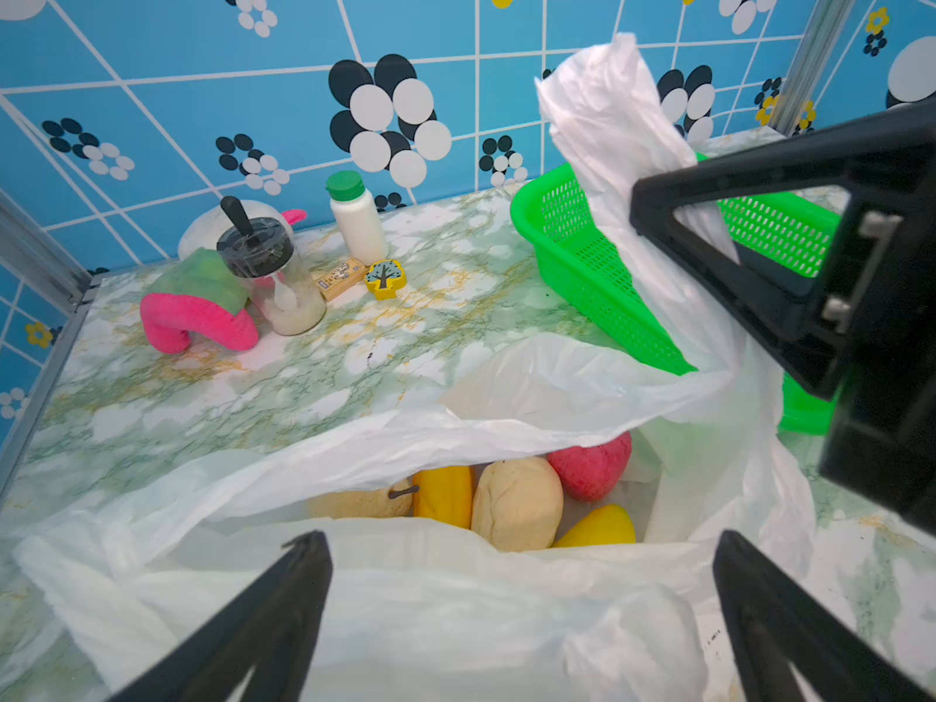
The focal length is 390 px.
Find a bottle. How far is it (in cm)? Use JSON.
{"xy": [353, 206], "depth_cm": 46.6}
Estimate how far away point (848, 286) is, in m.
0.10
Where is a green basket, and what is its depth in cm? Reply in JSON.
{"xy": [786, 227], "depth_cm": 44.5}
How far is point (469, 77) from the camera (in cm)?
56.1
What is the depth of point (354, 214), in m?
0.47
